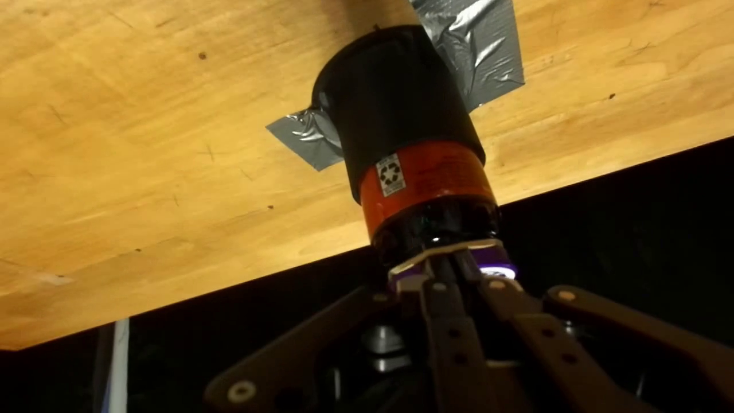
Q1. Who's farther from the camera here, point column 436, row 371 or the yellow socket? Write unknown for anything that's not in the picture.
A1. unknown

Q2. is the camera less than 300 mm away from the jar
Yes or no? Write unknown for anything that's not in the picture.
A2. yes

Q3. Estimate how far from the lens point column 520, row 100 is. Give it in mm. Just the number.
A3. 311

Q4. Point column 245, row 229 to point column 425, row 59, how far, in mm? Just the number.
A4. 242

